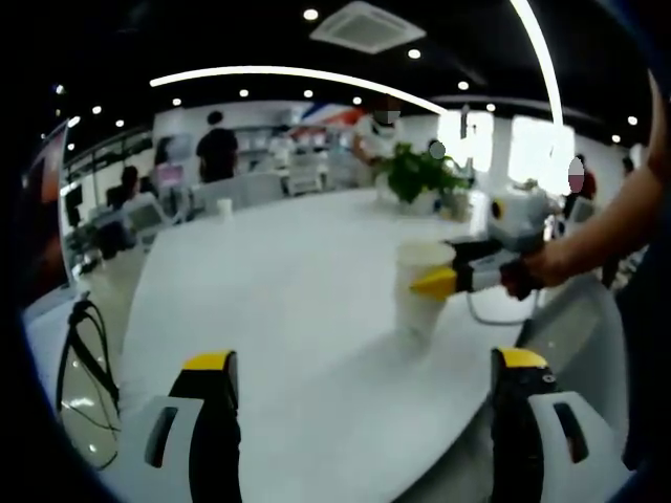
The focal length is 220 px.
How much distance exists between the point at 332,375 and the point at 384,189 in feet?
3.18

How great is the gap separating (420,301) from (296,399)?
201mm

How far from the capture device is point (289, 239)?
71.0 centimetres

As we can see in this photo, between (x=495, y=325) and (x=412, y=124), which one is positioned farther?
(x=412, y=124)

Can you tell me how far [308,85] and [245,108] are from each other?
195.5 cm

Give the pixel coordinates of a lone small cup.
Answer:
(224,206)

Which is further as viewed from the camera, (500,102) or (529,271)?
(500,102)

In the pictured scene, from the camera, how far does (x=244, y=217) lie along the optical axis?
3.102ft

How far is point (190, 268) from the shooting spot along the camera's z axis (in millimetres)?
512

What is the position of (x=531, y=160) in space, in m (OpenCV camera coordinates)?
(4.357, -2.443, 3.940)

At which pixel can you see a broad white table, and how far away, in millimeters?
(294, 304), 413 millimeters

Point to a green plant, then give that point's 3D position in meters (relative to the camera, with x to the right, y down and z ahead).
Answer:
(419, 173), at (0.263, -0.355, 0.863)

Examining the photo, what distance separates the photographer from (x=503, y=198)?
0.740 ft

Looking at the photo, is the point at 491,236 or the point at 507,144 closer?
the point at 491,236

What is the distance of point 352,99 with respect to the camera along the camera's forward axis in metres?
5.96

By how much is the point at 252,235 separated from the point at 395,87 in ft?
21.54

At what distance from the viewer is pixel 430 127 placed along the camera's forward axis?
587.7 cm

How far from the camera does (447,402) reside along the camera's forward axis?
22.5 centimetres

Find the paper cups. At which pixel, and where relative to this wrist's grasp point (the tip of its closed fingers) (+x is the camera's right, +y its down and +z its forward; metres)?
(415, 315), offset (0.077, 0.023, 0.147)

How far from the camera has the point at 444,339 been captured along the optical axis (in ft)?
1.08

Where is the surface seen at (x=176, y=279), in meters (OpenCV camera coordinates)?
(-0.490, 0.057, 0.460)
